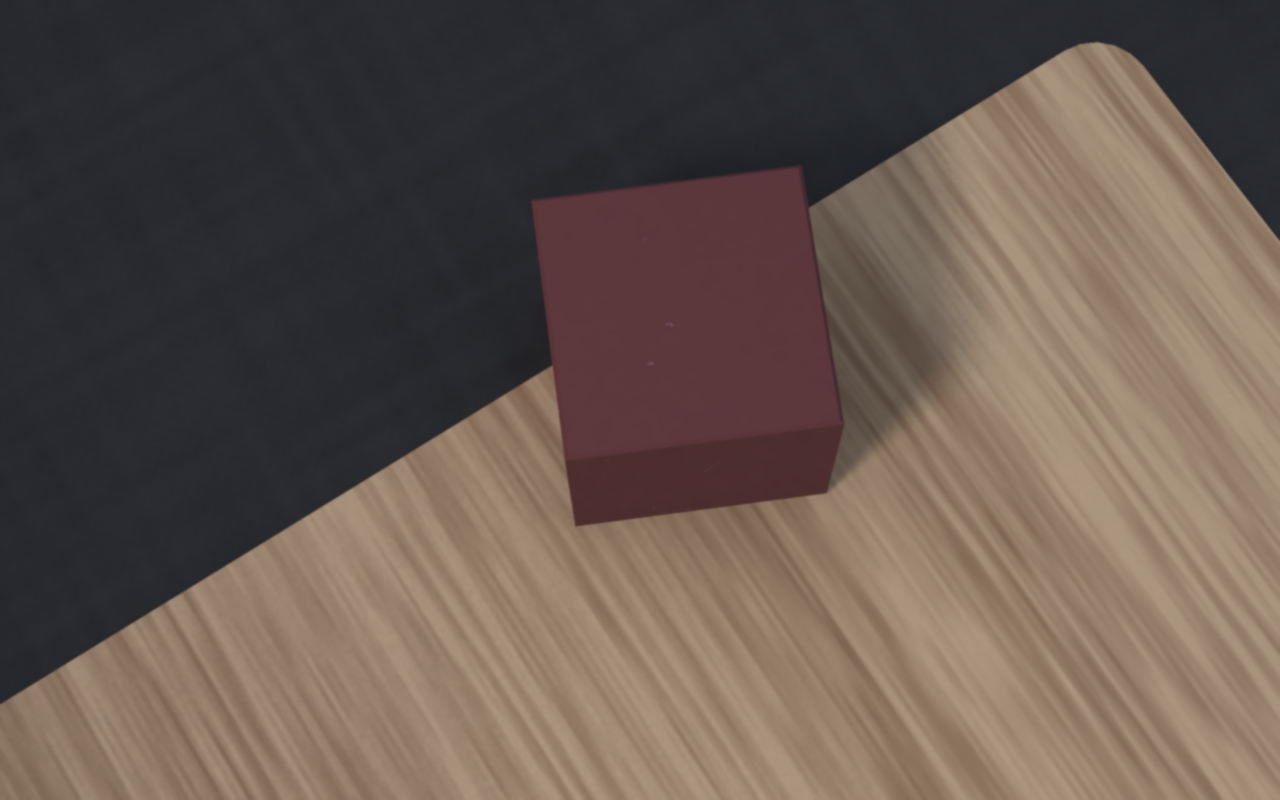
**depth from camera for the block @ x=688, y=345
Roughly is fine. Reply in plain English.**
The depth of the block @ x=688, y=345 is 34 centimeters.

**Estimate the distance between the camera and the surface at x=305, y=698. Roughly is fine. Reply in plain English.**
Measured from the camera, the surface at x=305, y=698 is 37 centimeters away.

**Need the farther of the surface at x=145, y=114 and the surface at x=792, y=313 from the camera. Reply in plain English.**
Out of the surface at x=145, y=114 and the surface at x=792, y=313, the one further from the camera is the surface at x=145, y=114.

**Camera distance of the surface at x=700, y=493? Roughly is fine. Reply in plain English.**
The distance between the lens and the surface at x=700, y=493 is 37 centimeters.

